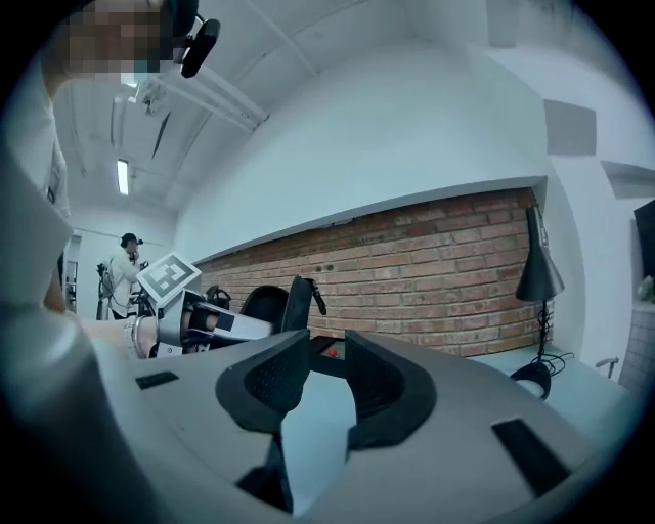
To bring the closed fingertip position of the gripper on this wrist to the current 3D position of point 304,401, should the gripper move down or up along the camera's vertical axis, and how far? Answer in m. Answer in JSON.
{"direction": "down", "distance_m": 0.425}

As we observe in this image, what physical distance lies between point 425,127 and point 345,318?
1005mm

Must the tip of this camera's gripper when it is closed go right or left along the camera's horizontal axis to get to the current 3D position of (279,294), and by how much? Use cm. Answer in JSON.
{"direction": "left", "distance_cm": 6.9}

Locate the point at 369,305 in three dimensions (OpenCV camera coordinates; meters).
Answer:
(0.196, 0.219, 0.690)

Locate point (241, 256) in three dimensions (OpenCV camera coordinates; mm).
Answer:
(-795, -19, 1312)

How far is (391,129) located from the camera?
0.603 meters

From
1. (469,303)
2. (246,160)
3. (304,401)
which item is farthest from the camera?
(246,160)

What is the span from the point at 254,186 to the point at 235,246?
1.665 ft

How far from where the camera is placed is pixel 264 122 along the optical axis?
1.331m

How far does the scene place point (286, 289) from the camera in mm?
968

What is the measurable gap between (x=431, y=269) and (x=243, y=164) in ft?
5.981

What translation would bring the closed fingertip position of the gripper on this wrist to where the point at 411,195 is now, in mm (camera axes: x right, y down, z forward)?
(341, -302, 441)

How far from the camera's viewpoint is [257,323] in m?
0.157

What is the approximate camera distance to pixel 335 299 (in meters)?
0.783

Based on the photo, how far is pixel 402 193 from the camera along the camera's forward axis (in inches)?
21.77

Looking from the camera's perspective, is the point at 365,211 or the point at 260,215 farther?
the point at 260,215

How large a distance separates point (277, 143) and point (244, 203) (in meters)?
0.573

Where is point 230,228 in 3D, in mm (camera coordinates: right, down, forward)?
(-863, -265, 1237)

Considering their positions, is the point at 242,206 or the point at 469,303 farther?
the point at 242,206

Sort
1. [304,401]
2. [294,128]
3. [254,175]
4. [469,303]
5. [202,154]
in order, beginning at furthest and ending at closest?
1. [202,154]
2. [254,175]
3. [294,128]
4. [469,303]
5. [304,401]

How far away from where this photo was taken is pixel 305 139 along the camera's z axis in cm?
90.8

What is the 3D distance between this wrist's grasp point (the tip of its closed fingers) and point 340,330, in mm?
712

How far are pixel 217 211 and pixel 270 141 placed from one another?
0.942m

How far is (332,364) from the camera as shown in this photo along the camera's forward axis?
1.679 feet

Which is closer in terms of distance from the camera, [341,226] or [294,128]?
[341,226]

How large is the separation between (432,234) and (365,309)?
0.449 meters

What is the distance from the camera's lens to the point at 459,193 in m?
0.498
